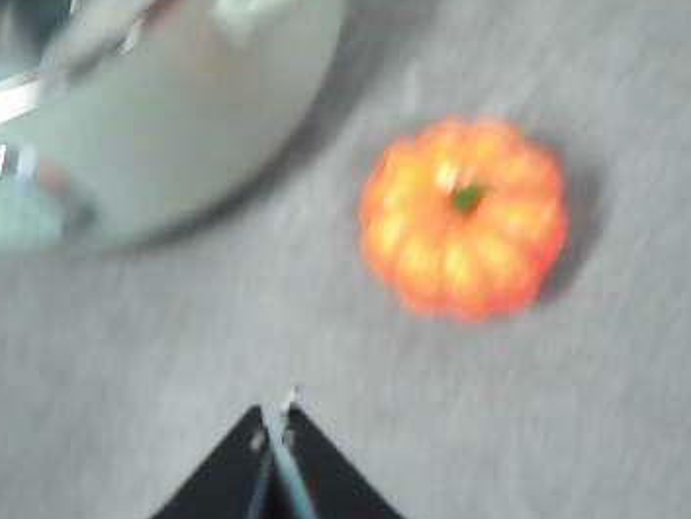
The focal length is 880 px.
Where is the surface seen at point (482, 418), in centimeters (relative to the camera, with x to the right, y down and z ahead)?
(5.5, 6.5, 36.5)

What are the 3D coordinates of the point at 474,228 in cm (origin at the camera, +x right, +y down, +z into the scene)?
(4.9, -1.2, 34.5)

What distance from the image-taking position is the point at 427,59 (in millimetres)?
437

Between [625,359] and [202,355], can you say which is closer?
[625,359]

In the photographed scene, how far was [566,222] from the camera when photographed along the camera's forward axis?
38.8 centimetres

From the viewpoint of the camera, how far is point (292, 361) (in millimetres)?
395

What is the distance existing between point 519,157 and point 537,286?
0.168ft

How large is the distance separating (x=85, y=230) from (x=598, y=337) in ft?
0.727

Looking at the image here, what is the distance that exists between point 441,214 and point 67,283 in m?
0.204

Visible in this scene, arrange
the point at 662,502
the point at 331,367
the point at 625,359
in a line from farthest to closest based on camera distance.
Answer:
1. the point at 331,367
2. the point at 625,359
3. the point at 662,502

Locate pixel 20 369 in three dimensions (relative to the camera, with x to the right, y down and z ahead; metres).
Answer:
(-0.161, 0.055, 0.428)

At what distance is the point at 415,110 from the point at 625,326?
140 millimetres

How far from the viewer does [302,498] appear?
0.323ft

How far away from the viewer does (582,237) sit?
38.4 cm

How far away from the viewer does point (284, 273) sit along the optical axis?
0.413 meters

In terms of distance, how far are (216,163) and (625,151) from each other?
6.97 inches

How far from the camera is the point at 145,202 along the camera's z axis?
38.0cm

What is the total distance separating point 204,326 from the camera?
41.2cm

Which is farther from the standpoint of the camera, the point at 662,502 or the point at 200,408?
the point at 200,408

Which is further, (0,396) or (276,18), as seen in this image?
(0,396)

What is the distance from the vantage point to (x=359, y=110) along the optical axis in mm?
436

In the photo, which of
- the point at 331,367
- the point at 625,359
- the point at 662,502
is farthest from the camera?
the point at 331,367

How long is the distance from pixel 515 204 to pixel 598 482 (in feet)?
0.361
